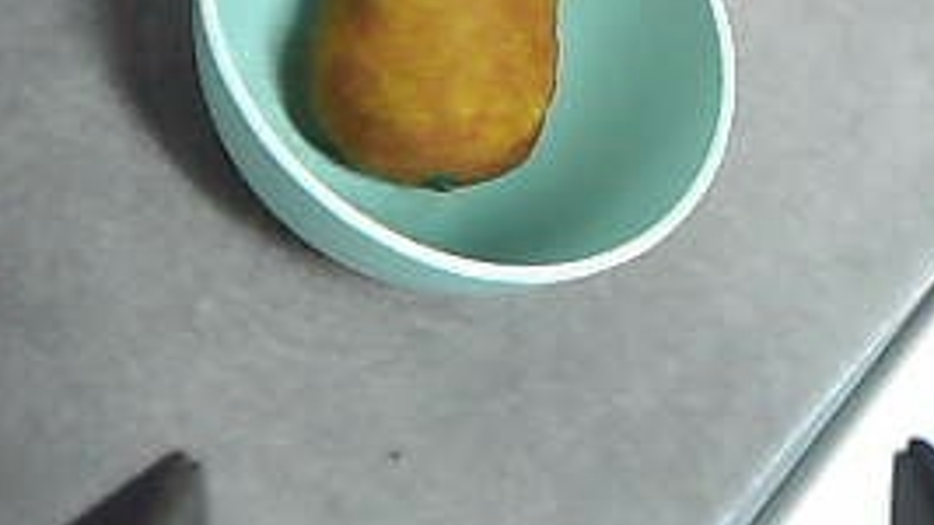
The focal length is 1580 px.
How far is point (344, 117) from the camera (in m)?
0.341
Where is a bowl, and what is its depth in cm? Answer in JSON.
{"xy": [641, 19], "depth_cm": 37.6}
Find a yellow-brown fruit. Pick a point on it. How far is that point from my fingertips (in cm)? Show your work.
Where the fingertips would meet: pixel (567, 492), depth ≈ 12.3 cm
Yellow-brown fruit: pixel (432, 26), depth ≈ 33.6 cm
Forward = object depth − fingertip depth = 33.6 − 12.3 = 21.3 cm
Right of the fingertips ≈ -2.7 cm
Down from the fingertips ≈ -4.8 cm
Total distance = √(forward² + right² + down²) = √(21.3² + (-2.7)² + (-4.8)²) = 22.0 cm
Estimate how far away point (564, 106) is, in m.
0.378
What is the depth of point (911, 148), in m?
0.442
